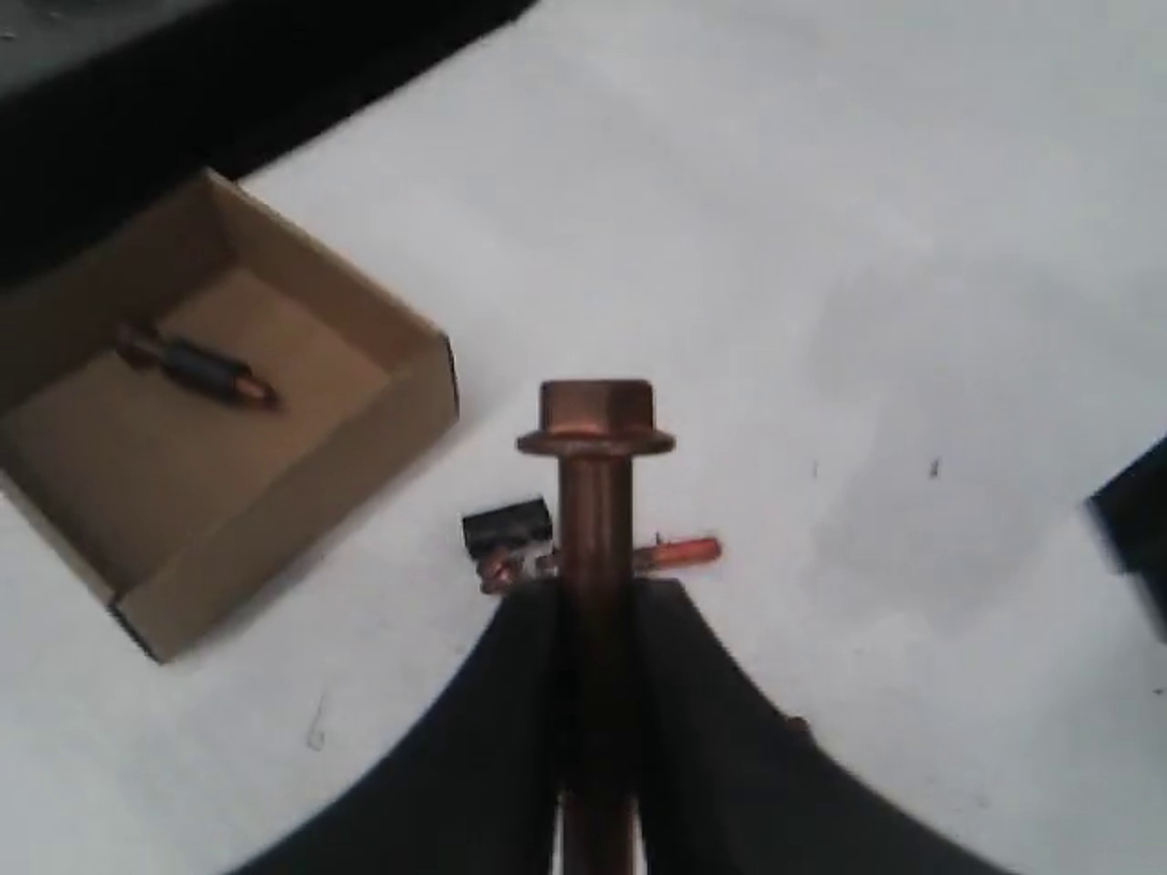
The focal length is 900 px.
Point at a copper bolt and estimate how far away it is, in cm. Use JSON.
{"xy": [595, 478], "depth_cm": 10.7}
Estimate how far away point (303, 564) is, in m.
0.319
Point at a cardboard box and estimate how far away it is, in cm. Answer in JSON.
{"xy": [429, 391], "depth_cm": 31.8}
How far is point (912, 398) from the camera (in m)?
0.349
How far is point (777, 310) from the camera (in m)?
0.369
